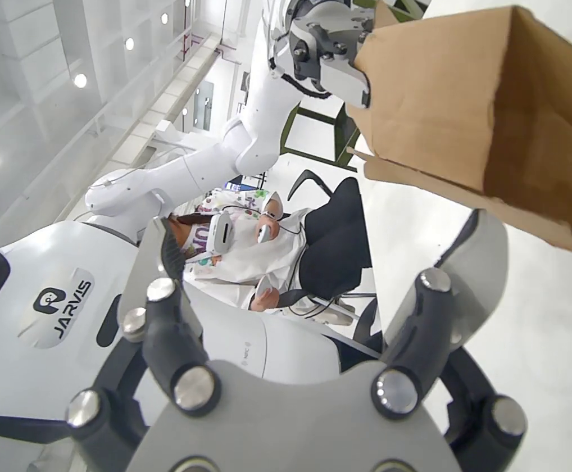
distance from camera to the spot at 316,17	20.7cm
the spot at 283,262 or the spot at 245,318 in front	the spot at 245,318
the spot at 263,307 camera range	99.9cm
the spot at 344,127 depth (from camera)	120.0cm
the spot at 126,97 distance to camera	535.4cm
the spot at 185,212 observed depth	107.2cm
